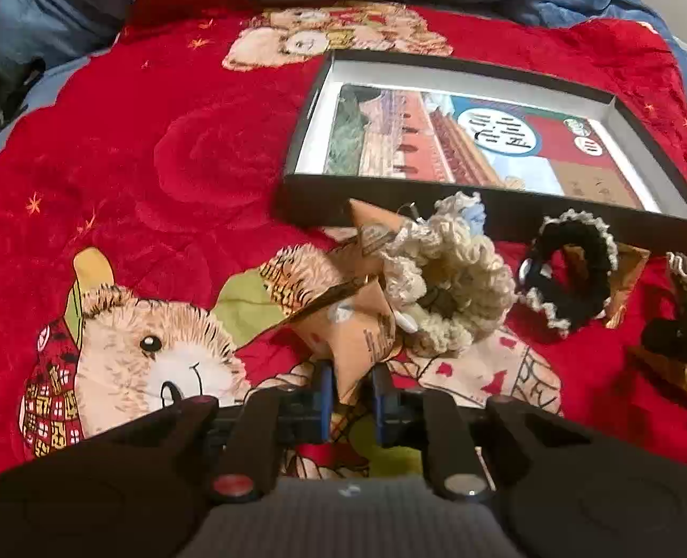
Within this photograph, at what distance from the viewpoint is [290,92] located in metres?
0.353

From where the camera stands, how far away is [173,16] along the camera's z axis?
48.3 cm

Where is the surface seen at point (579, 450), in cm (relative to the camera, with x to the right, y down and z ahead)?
(4.6, 3.4, 6.2)

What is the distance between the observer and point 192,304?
205mm

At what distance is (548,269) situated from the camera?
21.8cm

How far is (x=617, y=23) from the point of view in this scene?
0.477 metres

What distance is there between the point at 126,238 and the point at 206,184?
68 mm

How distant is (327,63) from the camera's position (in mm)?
334

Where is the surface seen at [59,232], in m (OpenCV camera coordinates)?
(-0.204, -0.033, 0.231)

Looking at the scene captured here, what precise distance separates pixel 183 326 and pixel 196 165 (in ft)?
0.447

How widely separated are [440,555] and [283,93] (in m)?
0.384

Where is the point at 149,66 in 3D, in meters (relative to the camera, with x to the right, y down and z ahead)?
(-0.244, -0.265, 0.402)

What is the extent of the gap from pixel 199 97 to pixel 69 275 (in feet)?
0.740

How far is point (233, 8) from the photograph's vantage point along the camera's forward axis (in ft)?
1.714

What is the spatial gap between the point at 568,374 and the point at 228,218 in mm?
219

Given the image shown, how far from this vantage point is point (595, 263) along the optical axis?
0.620 ft

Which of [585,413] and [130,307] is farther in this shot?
[130,307]

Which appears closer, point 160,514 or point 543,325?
point 160,514

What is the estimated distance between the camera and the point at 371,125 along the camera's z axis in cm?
30.9

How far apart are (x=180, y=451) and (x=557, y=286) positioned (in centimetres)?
20.0

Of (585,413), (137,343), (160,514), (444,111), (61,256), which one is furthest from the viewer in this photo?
(444,111)

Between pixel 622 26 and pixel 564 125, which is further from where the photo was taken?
pixel 622 26

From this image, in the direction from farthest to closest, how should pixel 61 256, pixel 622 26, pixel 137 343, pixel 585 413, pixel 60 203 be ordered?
pixel 622 26 > pixel 60 203 > pixel 61 256 > pixel 137 343 > pixel 585 413
